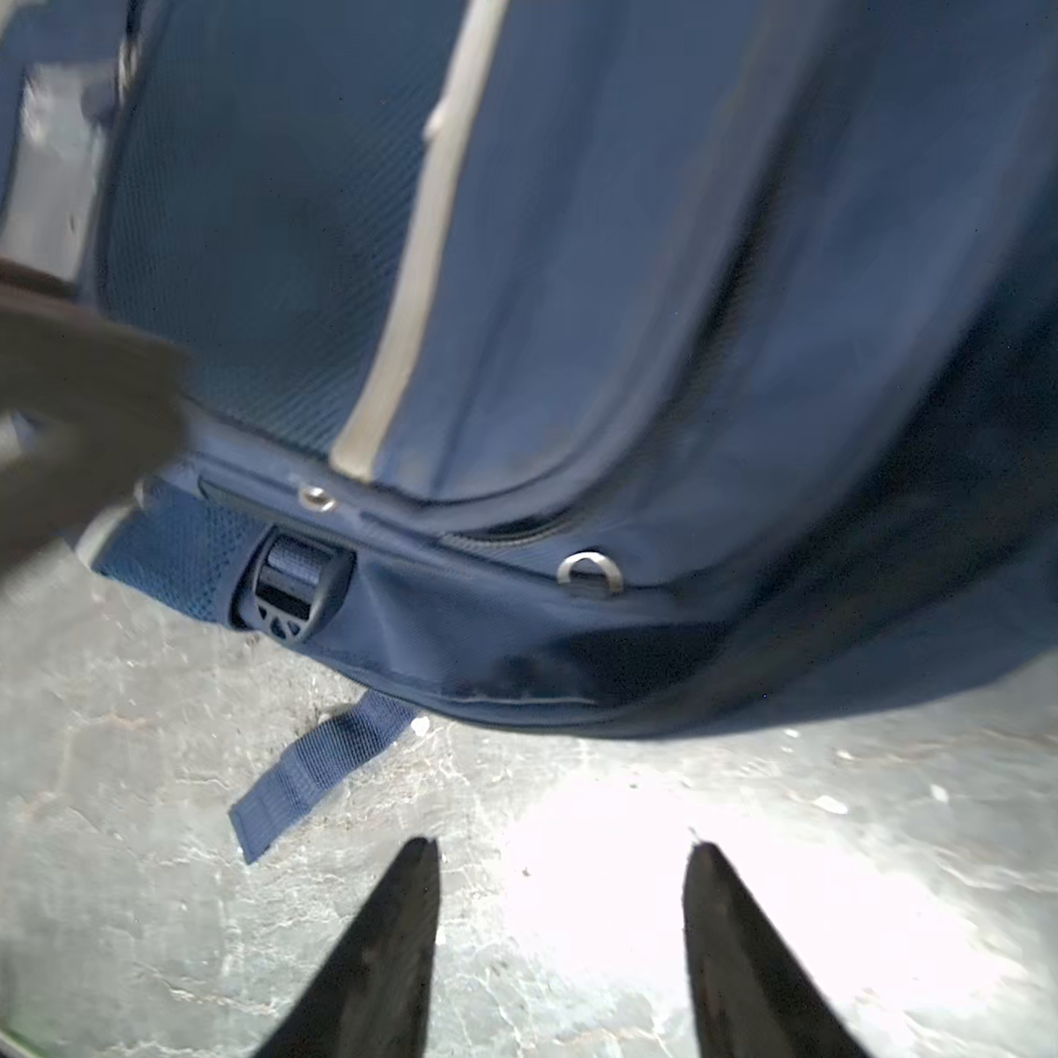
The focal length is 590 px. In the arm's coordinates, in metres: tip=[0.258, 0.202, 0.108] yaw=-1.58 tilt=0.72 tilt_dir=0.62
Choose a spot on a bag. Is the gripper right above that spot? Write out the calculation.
Bag: at (667, 320)
Where the gripper would land: (704, 732)
Error right in the picture ≈ 0.015 m (as if seen from straight overhead; perspective puts the point's pixel left of the landing spot)
Error up in the picture ≈ 0.086 m
Picture right, in the arm's axes = (cos(yaw), sin(yaw)) = (cos(-1.58), sin(-1.58)) = (-0.009, -1.000)
Picture up, in the arm's axes = (-sin(yaw), cos(yaw)) = (1.000, -0.009)
Move = error right · picture right + error up · picture up = 0.015 · (-0.009, -1.000) + 0.086 · (1.000, -0.009) = (0.086, -0.016) m
Target = tip + move = (0.258, 0.202) + (0.086, -0.016) = (0.344, 0.186) m
Distance to move = √(0.086² + (-0.016)²) = 0.087 m
Lined up (within 0.02 m)? 0.087 ≥ 0.02, so no
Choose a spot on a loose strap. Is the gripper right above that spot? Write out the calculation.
Loose strap: at (319, 761)
Where the gripper would land: (704, 732)
Error right in the picture ≈ -0.157 m
Error up in the picture ≈ -0.024 m
Picture right, in the arm's axes = (cos(yaw), sin(yaw)) = (cos(-1.58), sin(-1.58)) = (-0.009, -1.000)
Picture up, in the arm's axes = (-sin(yaw), cos(yaw)) = (1.000, -0.009)
Move = error right · picture right + error up · picture up = -0.157 · (-0.009, -1.000) + (-0.024) · (1.000, -0.009) = (-0.023, 0.157) m
Target = tip + move = (0.258, 0.202) + (-0.023, 0.157) = (0.235, 0.359) m
Distance to move = √((-0.023)² + 0.157²) = 0.159 m
Lined up (within 0.02 m)? 0.159 ≥ 0.02, so no
